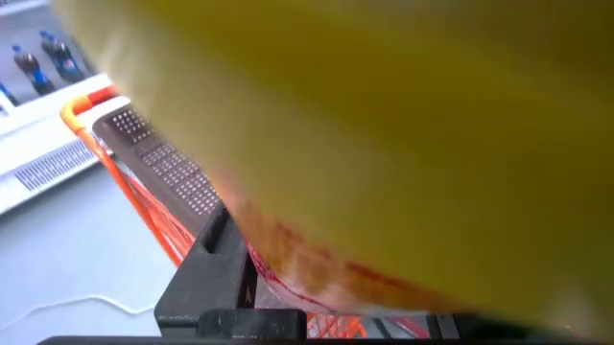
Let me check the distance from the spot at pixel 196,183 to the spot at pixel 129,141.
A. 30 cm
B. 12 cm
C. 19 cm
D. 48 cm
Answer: C
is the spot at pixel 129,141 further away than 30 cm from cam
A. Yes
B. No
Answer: A
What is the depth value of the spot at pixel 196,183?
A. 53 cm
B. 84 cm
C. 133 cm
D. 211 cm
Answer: A
